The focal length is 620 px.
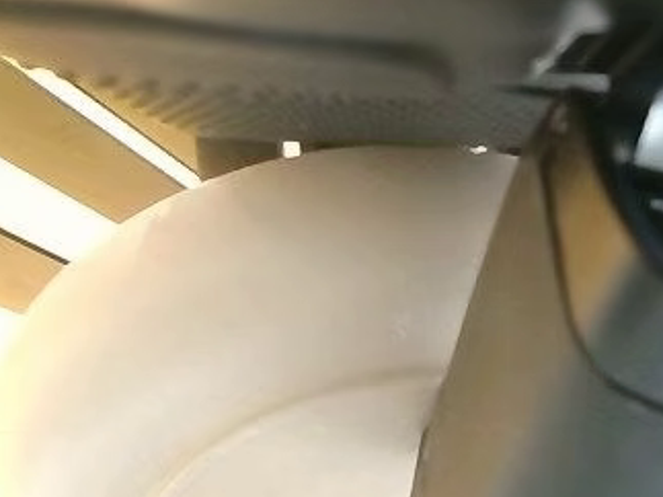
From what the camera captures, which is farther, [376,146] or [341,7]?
[376,146]

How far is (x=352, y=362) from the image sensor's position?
84 mm

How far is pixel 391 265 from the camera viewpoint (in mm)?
80

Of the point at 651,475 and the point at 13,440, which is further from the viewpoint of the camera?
the point at 13,440

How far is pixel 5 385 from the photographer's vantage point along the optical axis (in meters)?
0.121

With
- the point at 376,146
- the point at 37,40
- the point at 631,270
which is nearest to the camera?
the point at 631,270

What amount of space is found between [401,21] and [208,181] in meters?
0.063

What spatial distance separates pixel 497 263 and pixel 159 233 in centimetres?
6.8

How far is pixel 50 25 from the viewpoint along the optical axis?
56 millimetres

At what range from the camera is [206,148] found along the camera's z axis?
0.103 meters

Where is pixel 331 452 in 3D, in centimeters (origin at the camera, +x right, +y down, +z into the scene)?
(0.0, 3.3, 9.9)

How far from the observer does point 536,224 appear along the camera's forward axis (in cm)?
4.8

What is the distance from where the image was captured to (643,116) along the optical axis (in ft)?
0.145

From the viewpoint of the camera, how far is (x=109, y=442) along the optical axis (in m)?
0.105

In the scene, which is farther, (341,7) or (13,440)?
(13,440)

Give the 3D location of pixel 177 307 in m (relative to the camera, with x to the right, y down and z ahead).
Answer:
(-0.023, 0.010, 0.100)

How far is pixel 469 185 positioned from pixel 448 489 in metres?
0.040

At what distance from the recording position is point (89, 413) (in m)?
0.106

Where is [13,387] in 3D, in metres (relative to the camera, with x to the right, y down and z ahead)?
(-0.056, 0.025, 0.118)

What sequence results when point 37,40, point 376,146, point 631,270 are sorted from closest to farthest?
point 631,270 → point 37,40 → point 376,146

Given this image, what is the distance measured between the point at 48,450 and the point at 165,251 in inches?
1.55
